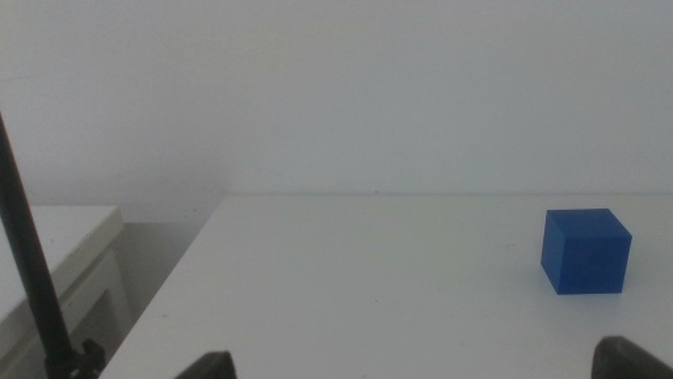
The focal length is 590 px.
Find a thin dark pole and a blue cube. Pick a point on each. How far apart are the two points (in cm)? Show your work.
Thin dark pole: at (29, 262), depth ≈ 43.2 cm
Blue cube: at (585, 252), depth ≈ 44.6 cm
Offset in the image plane ≈ 40.7 cm
Depth offset = 44.6 - 43.2 = 1.4 cm
Total distance = √(offset in the image plane² + depth offset²) = √(40.7² + 1.4²) = 40.7 cm
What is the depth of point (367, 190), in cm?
65.1
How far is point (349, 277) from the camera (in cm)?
49.7
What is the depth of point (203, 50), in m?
0.586
